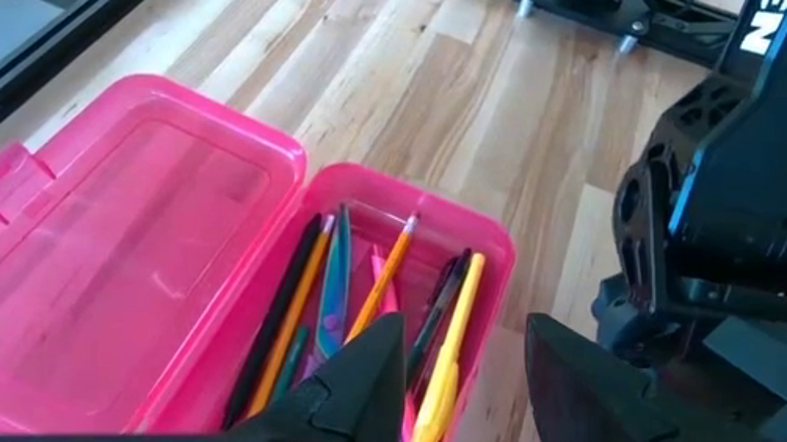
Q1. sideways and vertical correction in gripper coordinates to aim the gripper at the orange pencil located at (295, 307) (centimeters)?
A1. It's 9.2cm left and 8.5cm down.

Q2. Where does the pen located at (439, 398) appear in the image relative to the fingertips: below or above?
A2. In the image, the pen located at (439, 398) is below the fingertips.

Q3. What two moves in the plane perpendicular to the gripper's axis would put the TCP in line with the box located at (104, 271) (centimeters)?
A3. It's 21.2cm left and 6.3cm down.

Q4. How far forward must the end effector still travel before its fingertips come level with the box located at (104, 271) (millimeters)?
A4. Estimated 194mm.

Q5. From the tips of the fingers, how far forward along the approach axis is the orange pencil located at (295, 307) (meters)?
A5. 0.188m along the approach axis.

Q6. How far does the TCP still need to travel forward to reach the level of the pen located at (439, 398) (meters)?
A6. The pen located at (439, 398) is 0.137m ahead.

